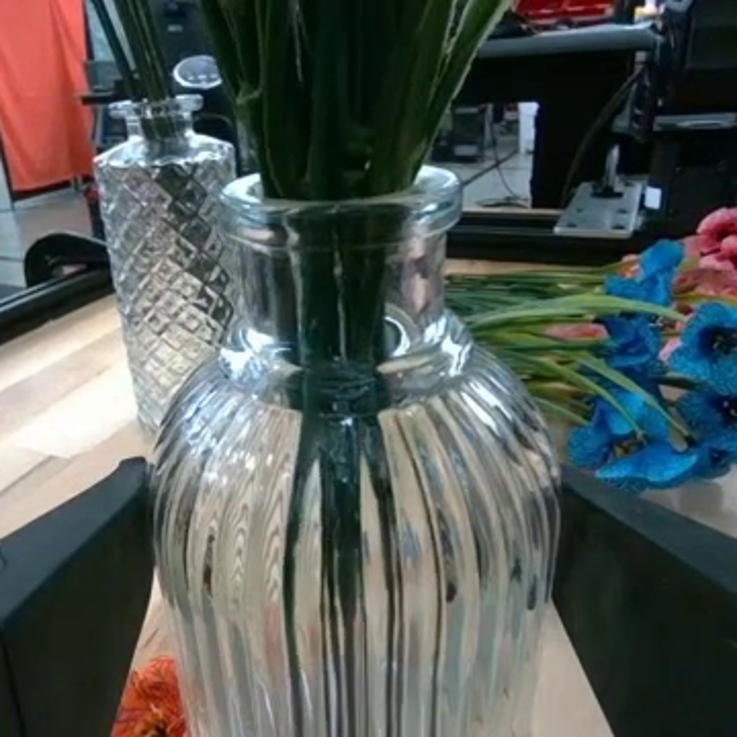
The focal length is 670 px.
Determine how far the end effector tips are from the diamond-patterned vase at pixel (166, 172). [centimeters] Format: JSON
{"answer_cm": 16.1}

